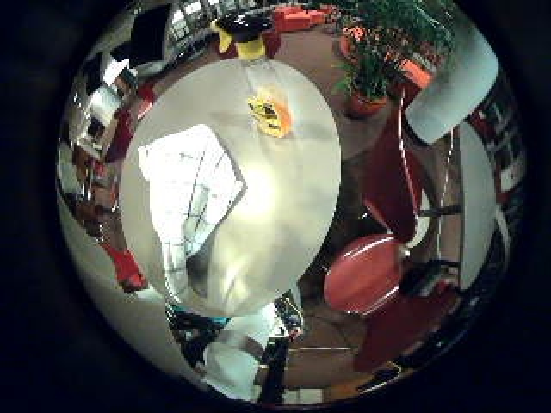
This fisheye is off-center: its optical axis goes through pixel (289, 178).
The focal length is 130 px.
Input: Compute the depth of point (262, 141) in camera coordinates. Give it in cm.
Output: ~28.6 centimetres
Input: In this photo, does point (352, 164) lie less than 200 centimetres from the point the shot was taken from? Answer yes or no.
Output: Yes
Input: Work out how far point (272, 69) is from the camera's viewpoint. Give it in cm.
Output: ~15.6 centimetres
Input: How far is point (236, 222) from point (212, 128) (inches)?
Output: ~10.2 inches
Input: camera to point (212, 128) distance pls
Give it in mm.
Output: ~314 millimetres
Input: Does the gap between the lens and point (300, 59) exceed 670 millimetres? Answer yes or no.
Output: Yes
